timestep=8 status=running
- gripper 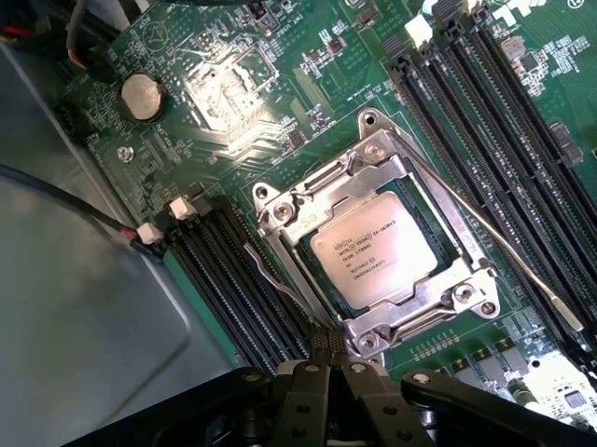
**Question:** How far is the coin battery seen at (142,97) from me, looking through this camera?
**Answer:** 0.161 metres

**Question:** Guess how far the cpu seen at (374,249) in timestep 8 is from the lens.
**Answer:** 0.149 metres

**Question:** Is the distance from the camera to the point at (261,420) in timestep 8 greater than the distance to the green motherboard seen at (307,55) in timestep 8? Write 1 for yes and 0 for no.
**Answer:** 0

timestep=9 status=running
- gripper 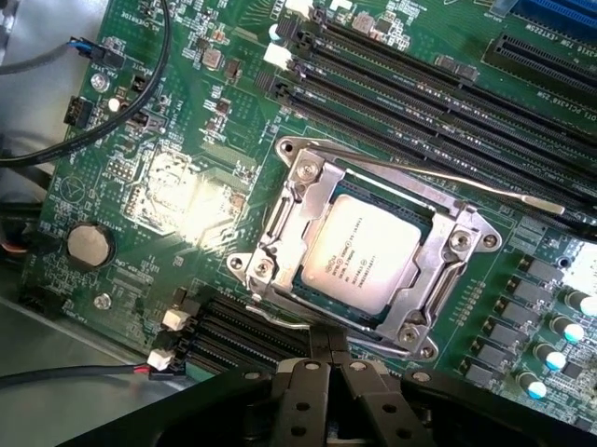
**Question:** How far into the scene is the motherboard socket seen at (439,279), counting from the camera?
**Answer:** 0.148 metres

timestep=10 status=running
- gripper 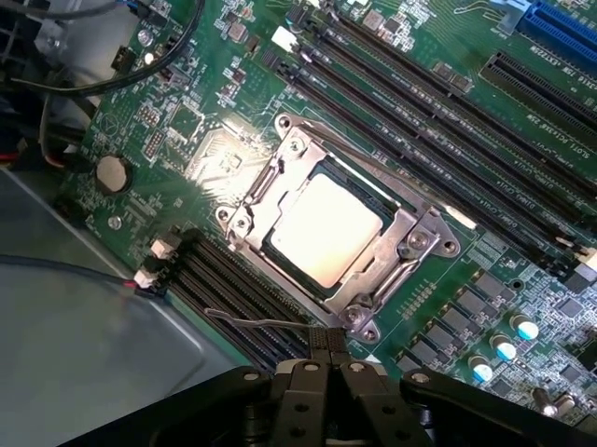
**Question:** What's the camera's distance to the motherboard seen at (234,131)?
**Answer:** 0.181 metres

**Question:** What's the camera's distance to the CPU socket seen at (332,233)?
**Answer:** 0.166 metres

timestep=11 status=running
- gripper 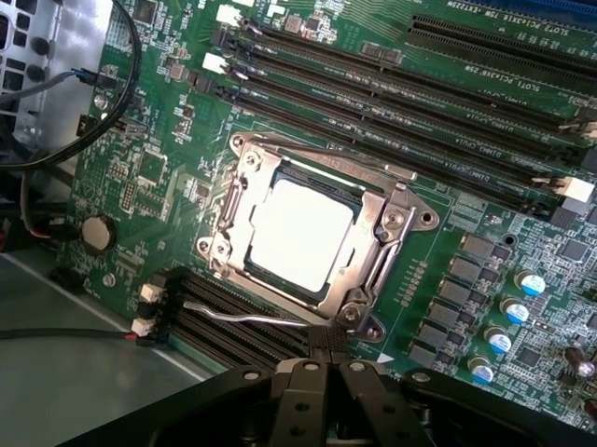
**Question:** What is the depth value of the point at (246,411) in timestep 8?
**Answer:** 0.094 metres

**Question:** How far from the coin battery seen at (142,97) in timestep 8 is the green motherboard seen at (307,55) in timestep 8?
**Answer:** 0.075 metres

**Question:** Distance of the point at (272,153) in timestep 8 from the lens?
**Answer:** 0.159 metres

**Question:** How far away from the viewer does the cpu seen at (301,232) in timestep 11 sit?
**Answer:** 0.163 metres

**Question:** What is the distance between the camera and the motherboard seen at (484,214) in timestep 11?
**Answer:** 0.145 metres

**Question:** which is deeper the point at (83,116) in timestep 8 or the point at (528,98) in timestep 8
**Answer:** The point at (83,116) in timestep 8

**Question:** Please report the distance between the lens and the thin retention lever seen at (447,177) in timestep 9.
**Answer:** 0.145 metres

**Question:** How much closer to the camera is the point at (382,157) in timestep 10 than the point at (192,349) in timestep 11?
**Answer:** 0.035 metres

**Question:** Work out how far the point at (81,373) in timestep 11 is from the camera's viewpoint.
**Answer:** 0.169 metres

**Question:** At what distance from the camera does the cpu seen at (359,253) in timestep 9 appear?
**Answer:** 0.149 metres

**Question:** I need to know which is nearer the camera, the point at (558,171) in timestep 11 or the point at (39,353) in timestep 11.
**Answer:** The point at (558,171) in timestep 11

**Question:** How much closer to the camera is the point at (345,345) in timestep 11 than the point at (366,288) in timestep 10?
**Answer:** 0.033 metres

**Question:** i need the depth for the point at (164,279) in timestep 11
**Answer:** 0.177 metres

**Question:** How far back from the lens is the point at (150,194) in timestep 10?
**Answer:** 0.200 metres

